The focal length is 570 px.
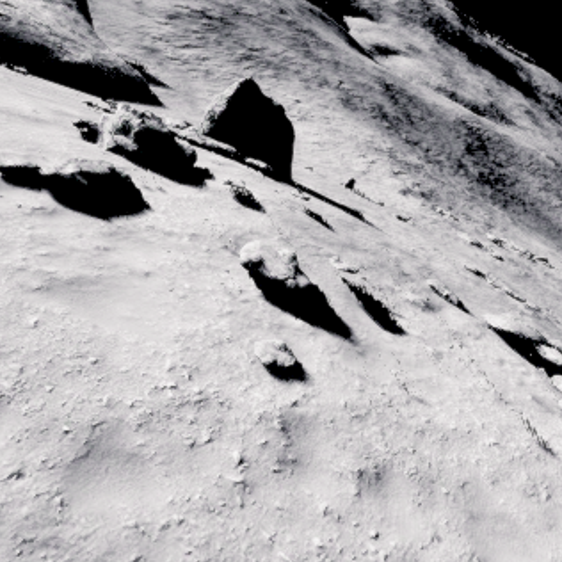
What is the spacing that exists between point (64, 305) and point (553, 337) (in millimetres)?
12818

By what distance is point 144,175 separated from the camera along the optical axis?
11173 millimetres

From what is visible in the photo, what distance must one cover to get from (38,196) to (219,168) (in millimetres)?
6121

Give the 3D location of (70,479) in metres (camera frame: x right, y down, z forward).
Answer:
(-1.89, 1.71, 5.29)

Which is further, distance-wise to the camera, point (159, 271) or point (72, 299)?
point (159, 271)

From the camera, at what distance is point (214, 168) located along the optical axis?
46.2ft

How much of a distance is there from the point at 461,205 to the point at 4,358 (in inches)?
1746

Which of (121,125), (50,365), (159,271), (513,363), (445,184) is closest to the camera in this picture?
(50,365)

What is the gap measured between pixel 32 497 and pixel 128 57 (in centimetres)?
3979

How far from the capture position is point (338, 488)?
21.3 ft

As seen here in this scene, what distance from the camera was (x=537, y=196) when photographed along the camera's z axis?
271 ft

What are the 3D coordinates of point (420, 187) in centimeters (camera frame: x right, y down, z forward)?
(1035, -731, 4331)

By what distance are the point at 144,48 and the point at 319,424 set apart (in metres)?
43.2

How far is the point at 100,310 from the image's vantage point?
7205mm

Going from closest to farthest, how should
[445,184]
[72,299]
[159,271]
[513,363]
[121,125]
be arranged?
[72,299] < [159,271] < [513,363] < [121,125] < [445,184]

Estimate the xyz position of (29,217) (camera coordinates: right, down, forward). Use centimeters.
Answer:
(-386, -98, 835)

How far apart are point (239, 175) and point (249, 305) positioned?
648 cm

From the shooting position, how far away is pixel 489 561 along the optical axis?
6.61m

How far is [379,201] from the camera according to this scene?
27.6 m

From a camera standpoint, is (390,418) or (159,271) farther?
(159,271)

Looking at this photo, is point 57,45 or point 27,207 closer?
point 27,207

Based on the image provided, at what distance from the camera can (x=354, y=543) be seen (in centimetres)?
609

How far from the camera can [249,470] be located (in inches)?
242
